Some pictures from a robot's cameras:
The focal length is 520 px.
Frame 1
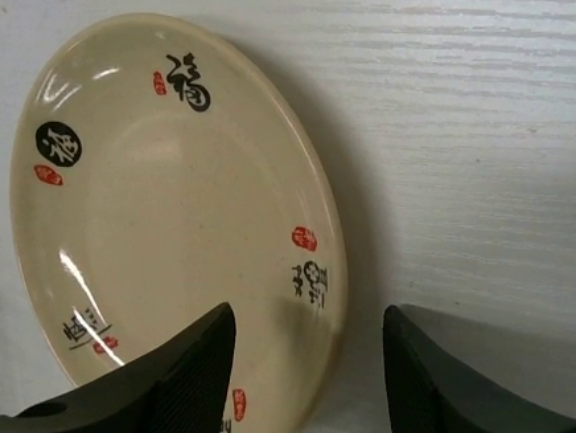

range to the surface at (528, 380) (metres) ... 0.127
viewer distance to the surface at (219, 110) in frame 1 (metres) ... 0.169
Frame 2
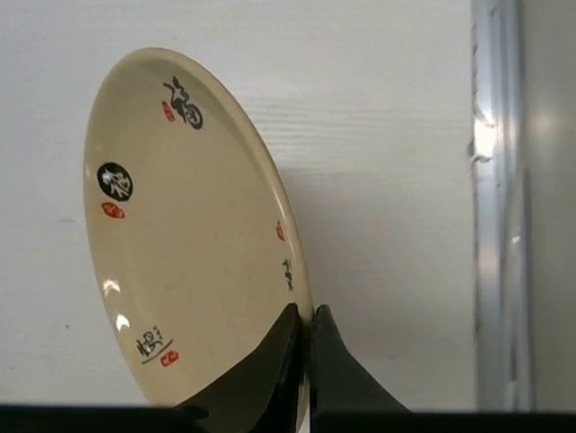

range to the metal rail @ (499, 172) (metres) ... 0.299
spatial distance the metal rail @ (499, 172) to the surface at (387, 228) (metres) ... 0.074
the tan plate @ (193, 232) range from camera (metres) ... 0.198
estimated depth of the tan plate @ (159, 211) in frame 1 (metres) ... 0.194
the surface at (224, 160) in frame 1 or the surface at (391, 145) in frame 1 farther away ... surface at (224, 160) in frame 1
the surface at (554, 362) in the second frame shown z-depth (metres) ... 0.276
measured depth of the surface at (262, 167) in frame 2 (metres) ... 0.151
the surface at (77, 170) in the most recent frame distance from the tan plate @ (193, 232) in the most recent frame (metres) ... 0.162
